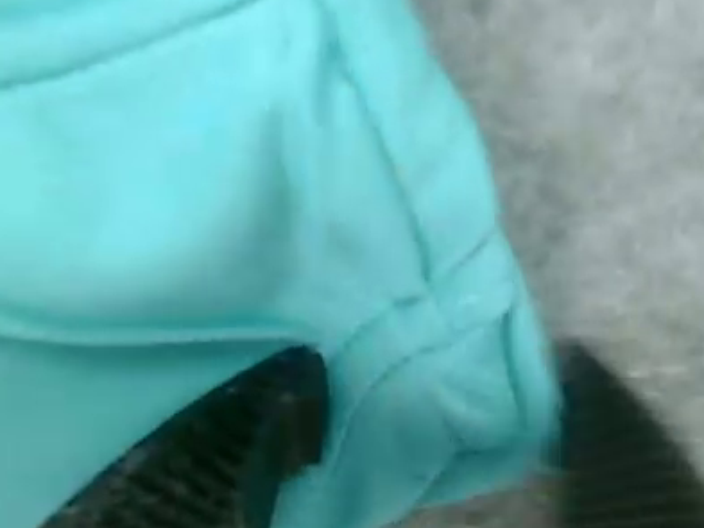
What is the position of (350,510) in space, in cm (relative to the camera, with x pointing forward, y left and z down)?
(12.5, 0.0, 3.8)

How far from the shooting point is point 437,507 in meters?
0.13

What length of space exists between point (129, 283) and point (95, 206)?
0.01 metres

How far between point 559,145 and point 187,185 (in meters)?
0.05

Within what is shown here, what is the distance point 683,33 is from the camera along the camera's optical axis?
0.339 feet

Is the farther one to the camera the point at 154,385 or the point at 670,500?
the point at 154,385

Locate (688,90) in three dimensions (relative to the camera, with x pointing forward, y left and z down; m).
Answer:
(0.106, -0.044, -0.023)

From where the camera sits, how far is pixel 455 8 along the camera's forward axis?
10.3 centimetres

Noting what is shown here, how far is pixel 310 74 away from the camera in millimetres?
105

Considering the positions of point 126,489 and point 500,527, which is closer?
point 126,489

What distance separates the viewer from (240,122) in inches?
4.26

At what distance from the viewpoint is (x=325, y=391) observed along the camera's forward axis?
12.1cm

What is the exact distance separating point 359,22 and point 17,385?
74 millimetres

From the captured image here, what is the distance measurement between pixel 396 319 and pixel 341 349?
10 millimetres

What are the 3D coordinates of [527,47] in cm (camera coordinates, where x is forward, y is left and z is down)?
(10.5, -2.3, -2.8)

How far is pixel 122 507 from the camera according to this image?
0.311 ft

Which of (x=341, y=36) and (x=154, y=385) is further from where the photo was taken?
(x=154, y=385)

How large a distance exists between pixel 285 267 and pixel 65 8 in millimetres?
44

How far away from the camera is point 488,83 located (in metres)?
0.11

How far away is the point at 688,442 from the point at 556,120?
0.05 meters

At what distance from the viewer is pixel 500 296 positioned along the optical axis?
112 mm
